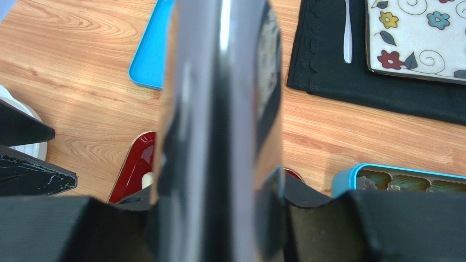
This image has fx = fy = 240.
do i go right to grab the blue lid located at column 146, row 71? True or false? False
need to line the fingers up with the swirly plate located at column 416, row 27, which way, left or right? Right
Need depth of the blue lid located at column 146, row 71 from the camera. 37.1cm
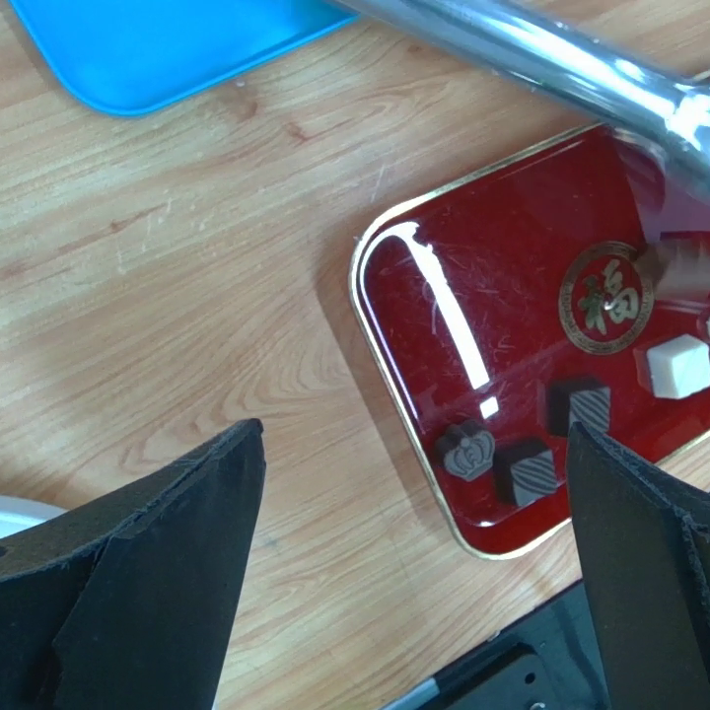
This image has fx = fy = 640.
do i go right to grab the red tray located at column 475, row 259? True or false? True
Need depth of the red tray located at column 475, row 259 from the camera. 28.2cm
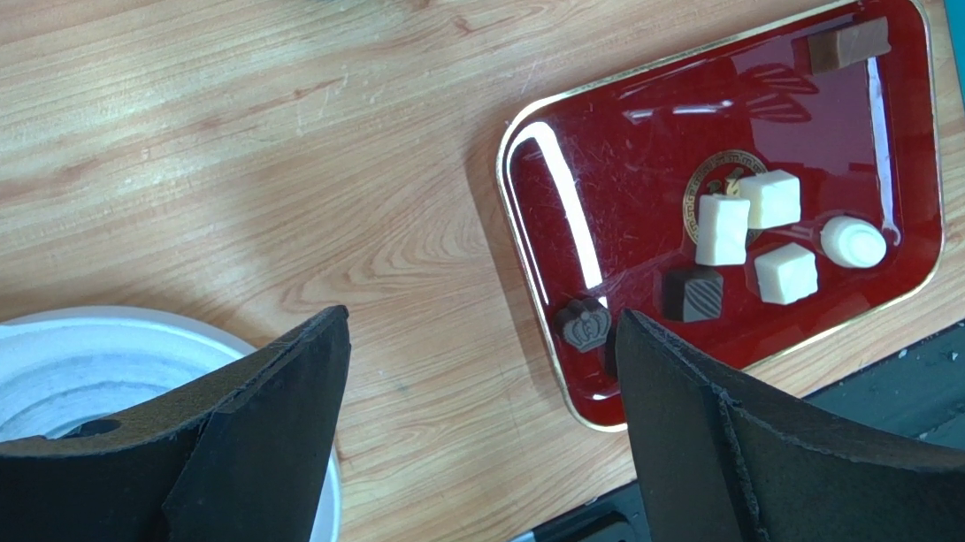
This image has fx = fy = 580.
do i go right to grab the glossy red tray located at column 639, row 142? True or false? True
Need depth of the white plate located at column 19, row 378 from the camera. 22.4cm
